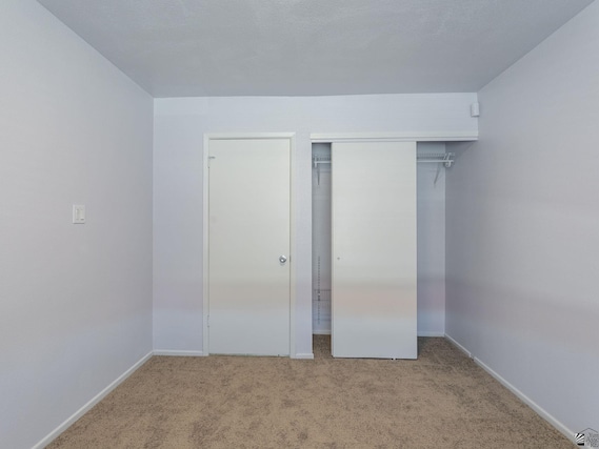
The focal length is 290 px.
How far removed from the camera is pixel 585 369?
1693mm

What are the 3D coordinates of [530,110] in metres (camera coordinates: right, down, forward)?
(1.59, -0.79, 2.10)

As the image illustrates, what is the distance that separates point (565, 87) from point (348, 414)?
2.43m

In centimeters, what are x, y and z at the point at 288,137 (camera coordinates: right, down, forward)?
(-11, -84, 278)

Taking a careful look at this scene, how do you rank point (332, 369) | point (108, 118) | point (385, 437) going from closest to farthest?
point (385, 437), point (108, 118), point (332, 369)

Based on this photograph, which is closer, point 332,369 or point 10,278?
point 10,278

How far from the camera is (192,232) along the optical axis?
2.76 metres

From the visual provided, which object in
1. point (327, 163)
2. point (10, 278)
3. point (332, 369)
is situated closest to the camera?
point (10, 278)

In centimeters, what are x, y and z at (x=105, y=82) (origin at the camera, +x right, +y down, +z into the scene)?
(-144, -105, 209)

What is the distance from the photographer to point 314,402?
2.07 meters

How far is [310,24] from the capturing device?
1.77 metres

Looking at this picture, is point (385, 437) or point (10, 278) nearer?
point (10, 278)

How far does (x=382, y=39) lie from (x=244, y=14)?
0.90 meters

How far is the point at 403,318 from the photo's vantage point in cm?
277

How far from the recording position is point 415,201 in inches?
108

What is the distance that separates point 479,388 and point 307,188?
6.95 feet

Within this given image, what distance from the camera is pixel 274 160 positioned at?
2.79 meters

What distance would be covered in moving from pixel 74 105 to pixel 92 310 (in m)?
1.36

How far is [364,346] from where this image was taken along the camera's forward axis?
2763 millimetres

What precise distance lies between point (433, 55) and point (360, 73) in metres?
0.52

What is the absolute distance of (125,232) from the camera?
2331 millimetres

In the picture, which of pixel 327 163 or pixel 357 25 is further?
pixel 327 163

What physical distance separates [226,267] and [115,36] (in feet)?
6.42
